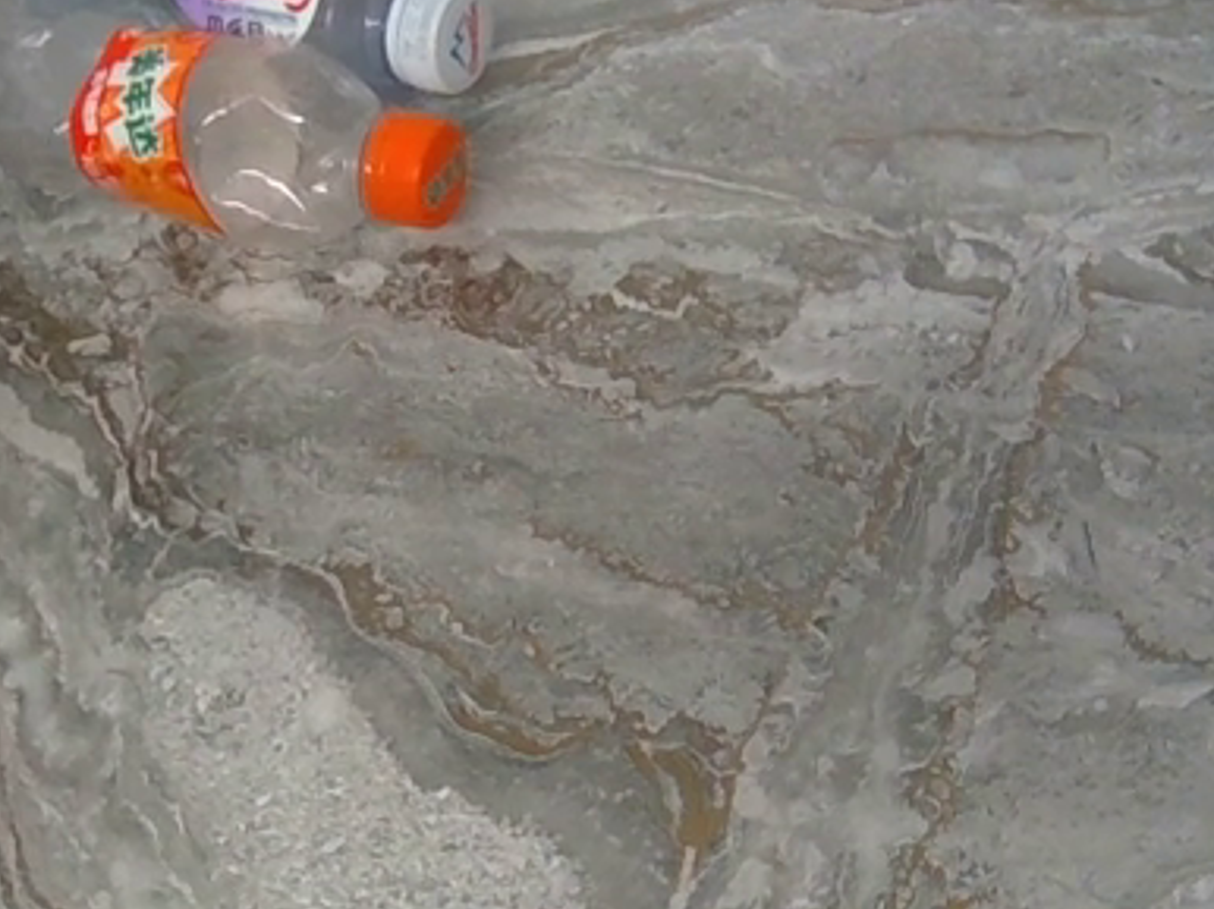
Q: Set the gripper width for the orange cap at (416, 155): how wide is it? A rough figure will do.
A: 3 cm.
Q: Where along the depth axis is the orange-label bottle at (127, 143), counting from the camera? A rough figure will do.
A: 35 cm.
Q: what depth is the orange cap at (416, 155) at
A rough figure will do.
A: 33 cm.
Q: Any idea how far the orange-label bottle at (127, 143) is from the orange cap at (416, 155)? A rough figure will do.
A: 9 cm.
